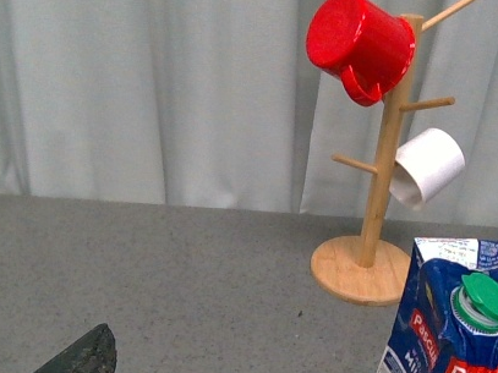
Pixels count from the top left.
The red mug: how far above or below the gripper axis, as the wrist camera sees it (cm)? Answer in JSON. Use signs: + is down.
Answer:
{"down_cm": -1.7}
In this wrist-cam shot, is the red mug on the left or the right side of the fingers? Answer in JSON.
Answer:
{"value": "right"}
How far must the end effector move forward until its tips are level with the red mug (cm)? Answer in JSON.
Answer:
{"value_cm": 34.9}
